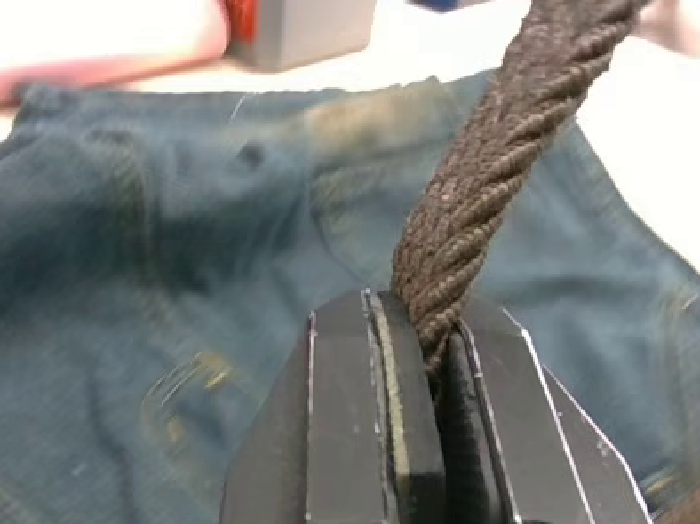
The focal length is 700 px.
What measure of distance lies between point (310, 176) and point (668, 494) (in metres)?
0.18

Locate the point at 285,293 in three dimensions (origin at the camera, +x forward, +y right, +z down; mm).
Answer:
(276, -26, 13)

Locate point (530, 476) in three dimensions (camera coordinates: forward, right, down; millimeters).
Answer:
(59, 16, 19)

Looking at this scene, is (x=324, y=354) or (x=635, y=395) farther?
(x=635, y=395)

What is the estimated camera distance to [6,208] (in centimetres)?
23.2

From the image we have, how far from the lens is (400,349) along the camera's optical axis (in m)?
0.07

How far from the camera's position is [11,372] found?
22.7cm

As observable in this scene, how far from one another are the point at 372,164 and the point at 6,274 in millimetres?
165

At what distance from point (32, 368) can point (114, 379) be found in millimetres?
27

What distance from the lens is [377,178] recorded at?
0.33 m

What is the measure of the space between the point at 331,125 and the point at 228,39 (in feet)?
0.64

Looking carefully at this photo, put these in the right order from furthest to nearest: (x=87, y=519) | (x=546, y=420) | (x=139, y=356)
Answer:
(x=139, y=356) → (x=87, y=519) → (x=546, y=420)

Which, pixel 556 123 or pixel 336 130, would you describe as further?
pixel 336 130

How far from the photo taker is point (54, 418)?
0.22m

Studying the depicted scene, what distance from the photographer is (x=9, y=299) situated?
9.32 inches

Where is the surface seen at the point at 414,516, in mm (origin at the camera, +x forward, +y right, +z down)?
(60, 6, 22)

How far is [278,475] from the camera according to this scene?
61 millimetres

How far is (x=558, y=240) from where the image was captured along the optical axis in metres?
0.33

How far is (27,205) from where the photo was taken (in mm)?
235

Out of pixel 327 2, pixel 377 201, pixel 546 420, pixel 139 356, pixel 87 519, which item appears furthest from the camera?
pixel 327 2

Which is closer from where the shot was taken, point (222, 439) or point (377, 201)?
point (222, 439)

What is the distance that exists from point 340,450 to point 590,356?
22.8cm

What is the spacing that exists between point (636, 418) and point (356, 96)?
205 millimetres
